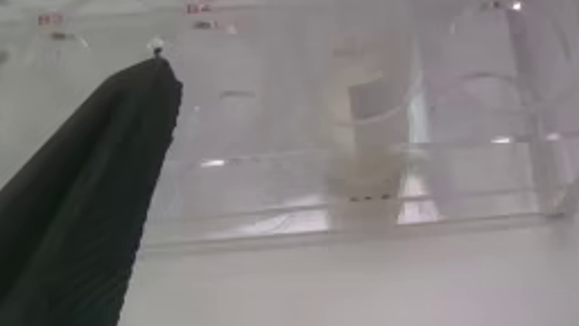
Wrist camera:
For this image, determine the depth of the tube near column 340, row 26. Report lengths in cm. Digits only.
15.2

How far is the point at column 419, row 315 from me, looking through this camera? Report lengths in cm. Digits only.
21.9

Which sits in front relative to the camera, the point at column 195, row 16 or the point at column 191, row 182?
point at column 195, row 16

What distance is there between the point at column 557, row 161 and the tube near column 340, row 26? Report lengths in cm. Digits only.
10.0

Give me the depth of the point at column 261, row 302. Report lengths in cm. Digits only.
22.5

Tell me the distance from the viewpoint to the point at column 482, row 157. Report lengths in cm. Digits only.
22.8

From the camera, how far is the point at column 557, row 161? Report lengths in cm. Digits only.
21.6

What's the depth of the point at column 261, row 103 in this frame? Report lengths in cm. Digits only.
17.7

